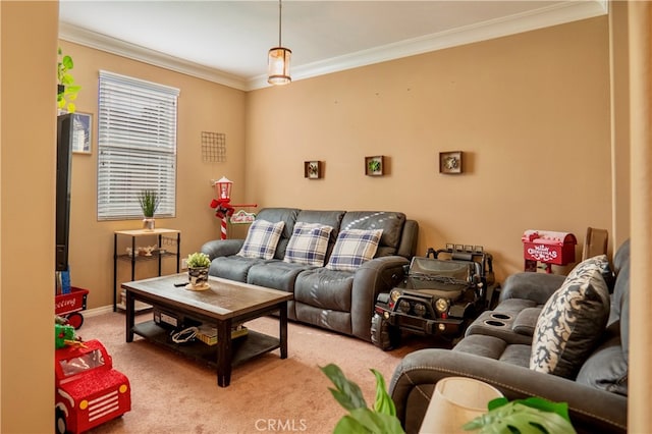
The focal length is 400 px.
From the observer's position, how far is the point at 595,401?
43.6 inches

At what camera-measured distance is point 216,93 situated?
5027 millimetres

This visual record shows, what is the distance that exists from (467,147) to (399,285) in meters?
1.45

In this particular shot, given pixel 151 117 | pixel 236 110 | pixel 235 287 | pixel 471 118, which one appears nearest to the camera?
pixel 235 287

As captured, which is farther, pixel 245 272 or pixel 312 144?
pixel 312 144

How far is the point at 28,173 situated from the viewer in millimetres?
1440

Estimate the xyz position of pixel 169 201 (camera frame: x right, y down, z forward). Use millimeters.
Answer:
(-1813, -183, 4594)

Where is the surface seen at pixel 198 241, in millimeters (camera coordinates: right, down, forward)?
(-1583, 309, 4906)

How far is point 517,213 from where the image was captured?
11.3 feet

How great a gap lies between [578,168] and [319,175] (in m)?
2.55

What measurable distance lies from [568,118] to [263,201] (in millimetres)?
3489

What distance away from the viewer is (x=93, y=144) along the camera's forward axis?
3.90 metres

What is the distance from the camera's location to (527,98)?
3367 millimetres

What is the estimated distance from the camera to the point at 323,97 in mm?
4605

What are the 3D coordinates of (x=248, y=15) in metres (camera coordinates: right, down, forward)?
(-0.66, -1.70, 3.35)

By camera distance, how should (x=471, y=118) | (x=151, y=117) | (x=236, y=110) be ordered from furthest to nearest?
1. (x=236, y=110)
2. (x=151, y=117)
3. (x=471, y=118)

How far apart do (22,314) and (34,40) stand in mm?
1001

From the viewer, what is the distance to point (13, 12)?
4.54 ft

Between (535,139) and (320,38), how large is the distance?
7.10 ft

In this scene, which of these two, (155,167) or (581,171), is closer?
(581,171)

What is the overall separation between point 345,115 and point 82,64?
8.71 feet

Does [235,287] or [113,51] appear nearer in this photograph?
[235,287]

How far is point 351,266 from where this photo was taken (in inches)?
144
